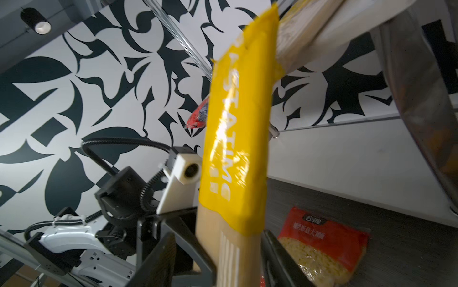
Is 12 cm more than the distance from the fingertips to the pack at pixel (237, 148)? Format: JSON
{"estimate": true}
